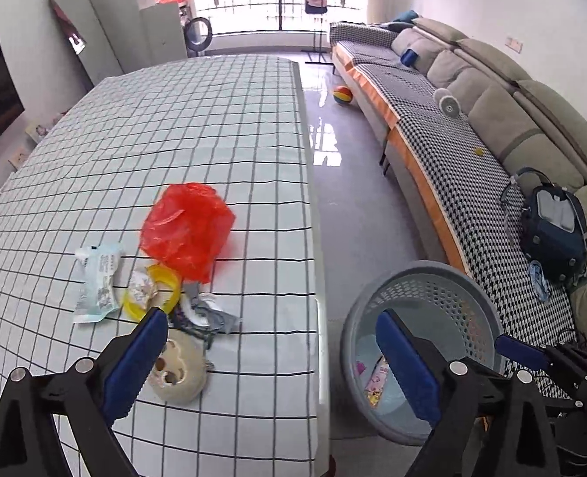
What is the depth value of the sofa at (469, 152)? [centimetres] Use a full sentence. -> Looking through the camera, the sofa at (469, 152) is about 103.0 cm away.
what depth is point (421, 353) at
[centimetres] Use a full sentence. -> Point (421, 353) appears at a camera distance of 8.1 cm.
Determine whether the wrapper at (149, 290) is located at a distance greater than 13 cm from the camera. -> yes
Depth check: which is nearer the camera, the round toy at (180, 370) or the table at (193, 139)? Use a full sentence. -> Of the round toy at (180, 370) and the table at (193, 139), the lower depth value goes to the round toy.
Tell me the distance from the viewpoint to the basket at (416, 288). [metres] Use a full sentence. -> Seen from the camera, the basket at (416, 288) lies at a depth of 0.408 m.
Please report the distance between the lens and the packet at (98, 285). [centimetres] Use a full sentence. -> The packet at (98, 285) is at a depth of 26.3 cm.
